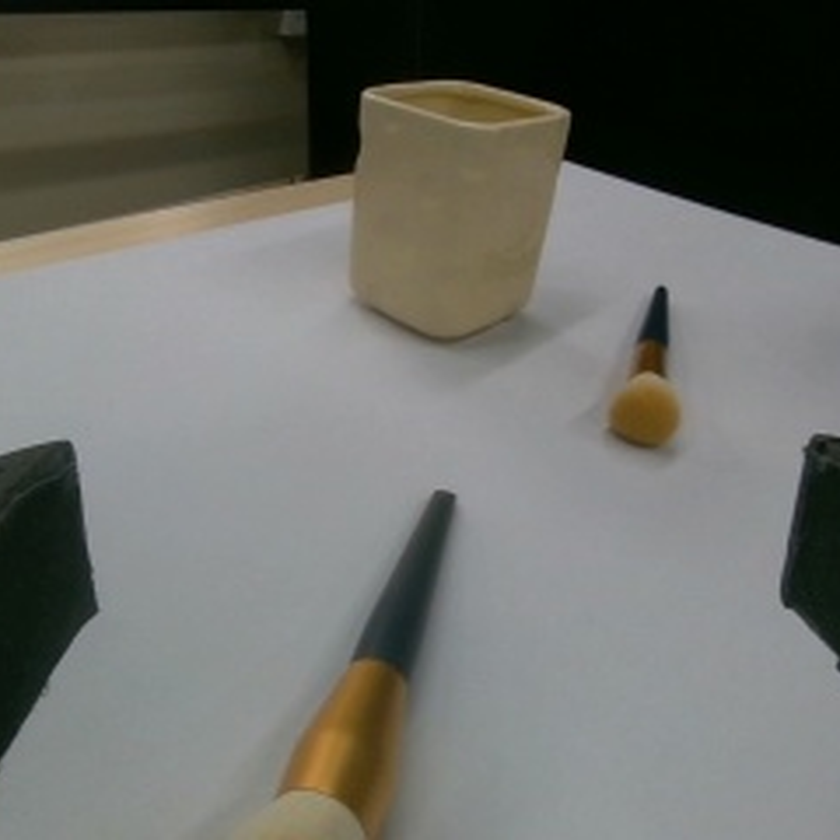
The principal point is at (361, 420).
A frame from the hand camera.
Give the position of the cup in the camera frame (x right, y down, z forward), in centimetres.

(4.2, -12.2, 32.6)

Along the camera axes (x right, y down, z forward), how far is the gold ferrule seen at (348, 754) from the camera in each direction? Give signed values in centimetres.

(-0.3, 7.4, 16.8)

